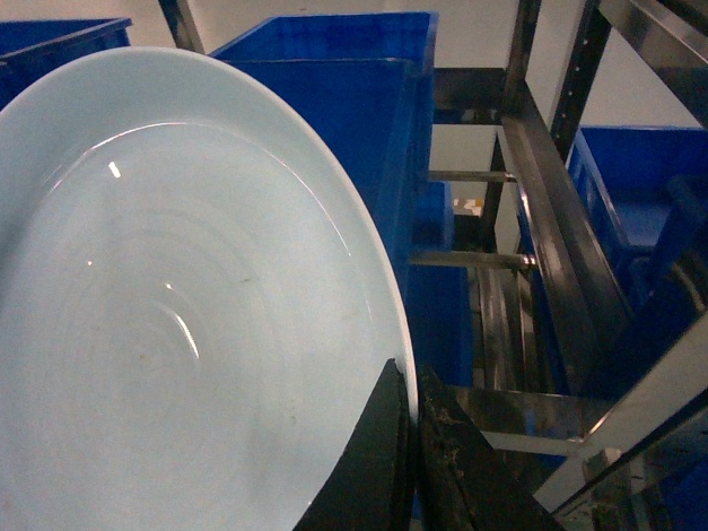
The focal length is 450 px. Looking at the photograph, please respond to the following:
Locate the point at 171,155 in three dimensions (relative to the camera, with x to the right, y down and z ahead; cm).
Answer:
(-5.3, -3.2, 13.3)

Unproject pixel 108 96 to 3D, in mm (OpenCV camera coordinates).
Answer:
(-68, -47, 128)

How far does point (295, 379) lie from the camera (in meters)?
0.116

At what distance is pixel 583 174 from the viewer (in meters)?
1.004

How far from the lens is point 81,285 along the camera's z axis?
14.4cm

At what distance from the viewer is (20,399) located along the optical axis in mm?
142

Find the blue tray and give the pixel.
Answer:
(323, 99)

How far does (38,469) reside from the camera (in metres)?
0.138

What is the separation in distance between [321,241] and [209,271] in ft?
0.123

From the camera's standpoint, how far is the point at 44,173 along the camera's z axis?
0.142 m

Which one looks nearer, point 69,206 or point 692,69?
point 69,206

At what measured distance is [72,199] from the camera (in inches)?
5.68

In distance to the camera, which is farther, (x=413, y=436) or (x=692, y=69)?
(x=692, y=69)

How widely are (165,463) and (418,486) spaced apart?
81 millimetres

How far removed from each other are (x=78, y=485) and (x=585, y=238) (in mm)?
518

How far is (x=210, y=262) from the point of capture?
129mm

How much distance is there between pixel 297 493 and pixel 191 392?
4.2cm

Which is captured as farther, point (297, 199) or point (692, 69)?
point (692, 69)
